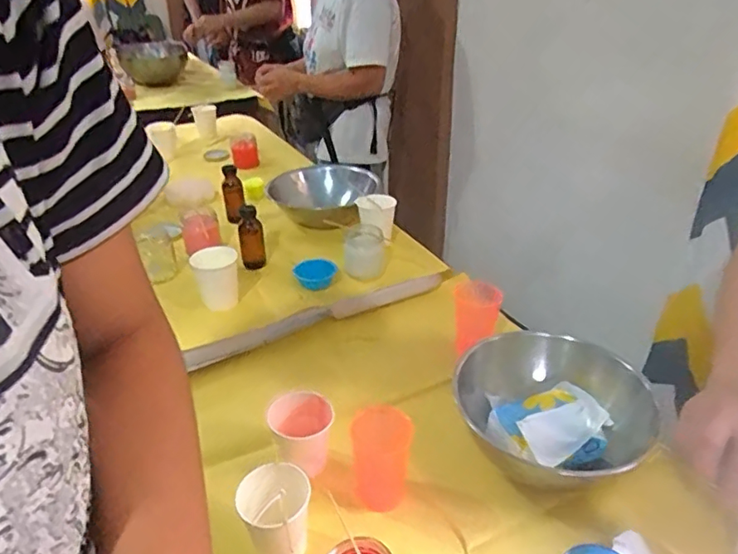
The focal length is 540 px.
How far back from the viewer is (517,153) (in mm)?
1622

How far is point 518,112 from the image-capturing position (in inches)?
61.41

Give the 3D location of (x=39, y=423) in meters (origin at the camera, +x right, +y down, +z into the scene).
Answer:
(-0.126, 0.056, 0.207)

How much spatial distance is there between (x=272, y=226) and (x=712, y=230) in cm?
86.9

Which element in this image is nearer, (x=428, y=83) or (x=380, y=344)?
(x=380, y=344)

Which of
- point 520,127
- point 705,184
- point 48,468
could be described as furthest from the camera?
point 520,127

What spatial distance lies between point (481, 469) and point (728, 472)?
0.249 metres

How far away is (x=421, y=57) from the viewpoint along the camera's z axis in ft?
5.547

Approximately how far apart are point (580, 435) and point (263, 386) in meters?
0.429

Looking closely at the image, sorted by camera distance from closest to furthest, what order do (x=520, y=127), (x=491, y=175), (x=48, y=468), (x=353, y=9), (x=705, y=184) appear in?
(x=48, y=468)
(x=705, y=184)
(x=353, y=9)
(x=520, y=127)
(x=491, y=175)

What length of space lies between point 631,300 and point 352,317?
849 mm

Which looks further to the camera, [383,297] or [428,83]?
[428,83]

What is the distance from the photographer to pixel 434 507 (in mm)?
611

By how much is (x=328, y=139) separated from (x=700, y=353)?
1.112m

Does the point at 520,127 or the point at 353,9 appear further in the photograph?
the point at 520,127

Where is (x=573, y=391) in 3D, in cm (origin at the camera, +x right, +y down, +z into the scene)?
(26.4, 14.8, 69.6)

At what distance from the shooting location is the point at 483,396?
71.2 centimetres

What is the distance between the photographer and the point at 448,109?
1.737m

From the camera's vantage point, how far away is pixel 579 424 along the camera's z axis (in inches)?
25.26

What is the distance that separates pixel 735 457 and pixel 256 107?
215.6cm

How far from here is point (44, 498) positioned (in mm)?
217

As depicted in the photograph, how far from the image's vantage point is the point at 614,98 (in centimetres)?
122.5

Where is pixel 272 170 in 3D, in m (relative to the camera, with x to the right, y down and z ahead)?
(-0.275, -0.303, 1.536)
